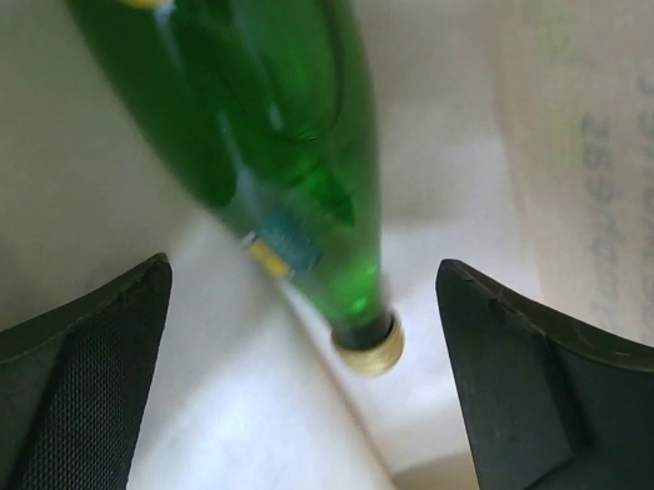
Along the tool's pointing axis, how far past the tip is the bottle at column 283, row 174? Roughly is fine. Tell me briefly.

Still 1 cm.

